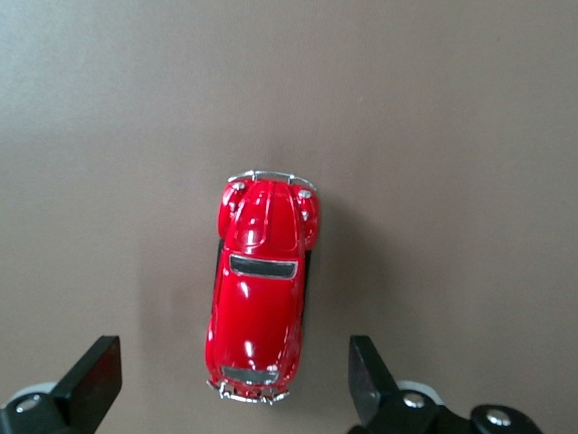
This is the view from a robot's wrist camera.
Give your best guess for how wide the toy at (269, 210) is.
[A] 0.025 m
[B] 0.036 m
B
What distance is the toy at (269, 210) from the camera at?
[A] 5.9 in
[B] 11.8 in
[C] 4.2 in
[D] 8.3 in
A
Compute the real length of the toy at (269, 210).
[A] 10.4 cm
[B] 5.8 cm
A
